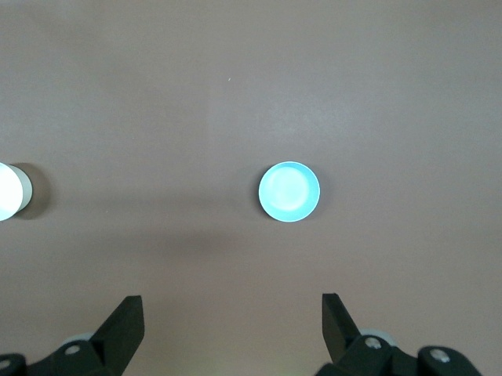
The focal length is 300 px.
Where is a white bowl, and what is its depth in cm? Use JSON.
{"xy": [9, 192], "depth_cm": 59.5}
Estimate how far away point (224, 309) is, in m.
0.677
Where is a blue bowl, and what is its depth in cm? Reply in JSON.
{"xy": [289, 192], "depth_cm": 63.5}
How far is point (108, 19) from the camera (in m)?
0.593
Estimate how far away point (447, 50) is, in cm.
60.9
